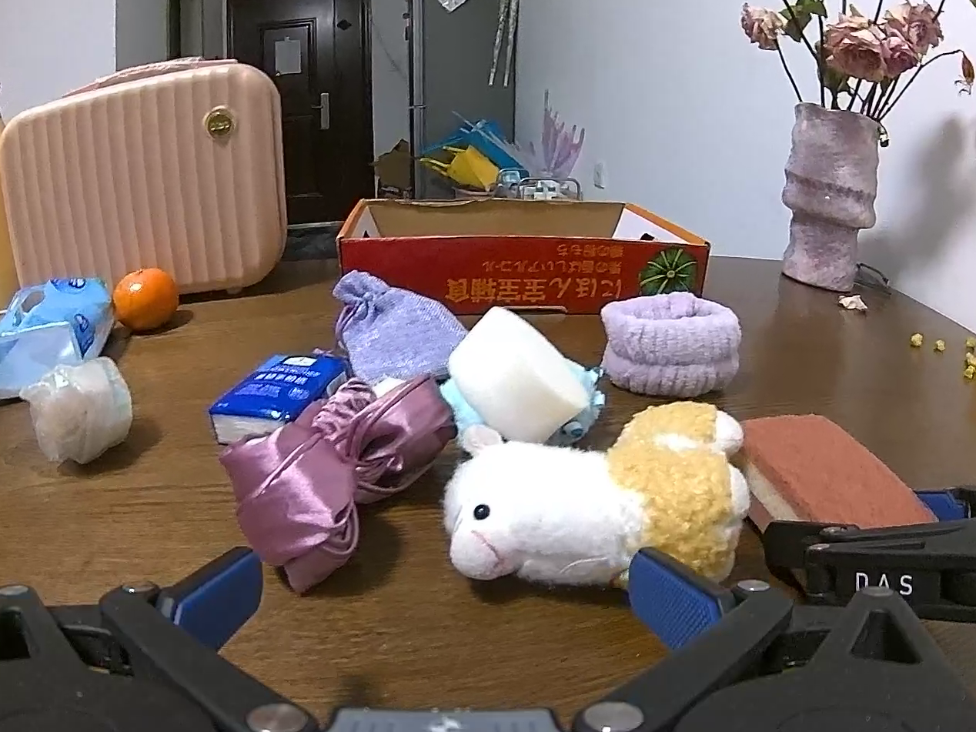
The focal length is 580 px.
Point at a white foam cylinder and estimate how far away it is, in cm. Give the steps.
Location: (508, 371)
Opposite edges: (471, 329), (558, 428)
Span in the image = √((558 - 471)² + (428 - 329)²) = 132 px
True span ≈ 5.7 cm
Distance from the camera = focal length × true span / span in the image = 580 × 5.7 / 132 = 25.0 cm
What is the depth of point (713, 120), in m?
1.156
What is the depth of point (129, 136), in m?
0.447
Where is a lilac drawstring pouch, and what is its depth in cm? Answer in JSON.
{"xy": [392, 332], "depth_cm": 37.7}
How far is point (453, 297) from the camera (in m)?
0.484
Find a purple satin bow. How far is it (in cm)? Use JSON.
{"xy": [289, 489], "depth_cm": 20.3}
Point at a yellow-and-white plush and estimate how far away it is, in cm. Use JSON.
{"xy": [537, 513], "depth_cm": 20.1}
